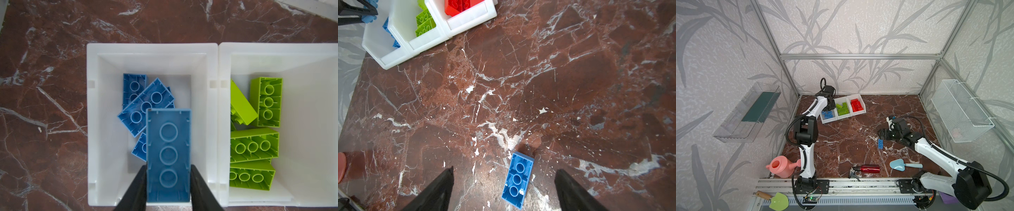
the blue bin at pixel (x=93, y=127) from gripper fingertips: 77 millimetres
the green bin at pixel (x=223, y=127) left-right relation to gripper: Right
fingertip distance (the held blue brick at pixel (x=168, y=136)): 31 millimetres
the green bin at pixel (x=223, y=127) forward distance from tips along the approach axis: 26 millimetres
